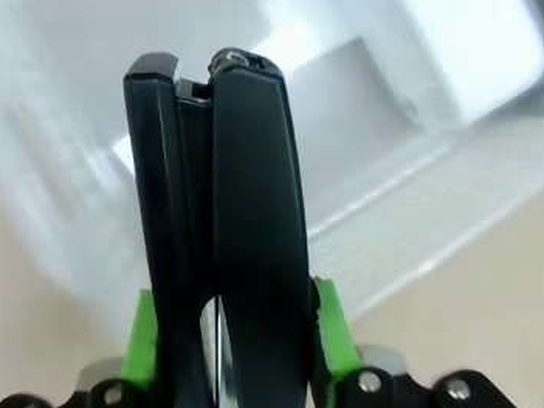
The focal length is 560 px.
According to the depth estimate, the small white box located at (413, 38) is 7.9 inches from the camera.
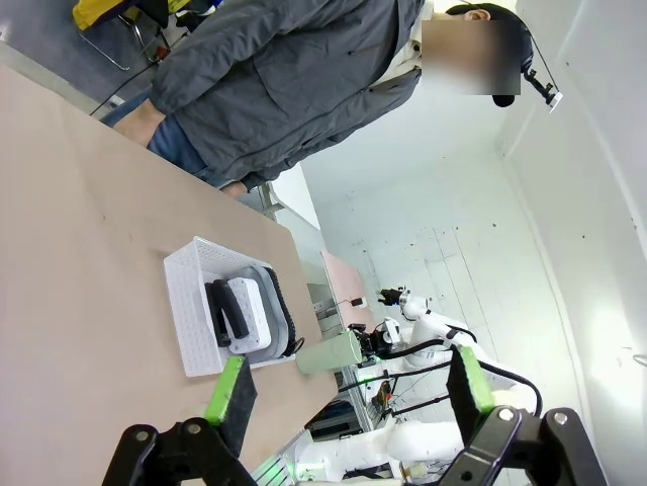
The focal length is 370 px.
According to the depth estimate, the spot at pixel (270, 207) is 59.0 inches from the camera.
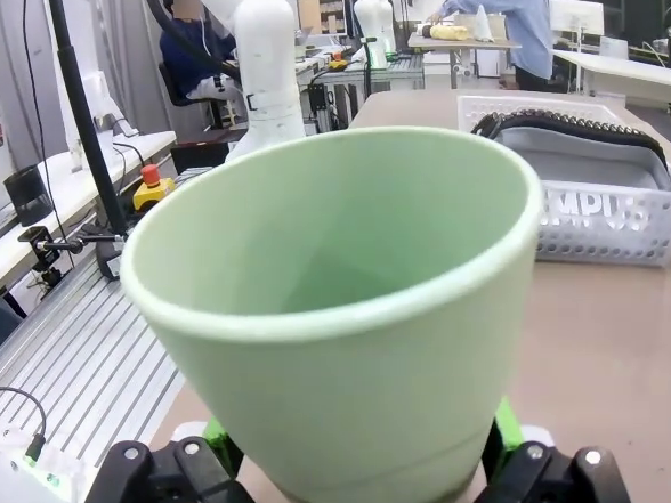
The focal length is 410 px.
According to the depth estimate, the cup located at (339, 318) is 2.0 inches from the camera.
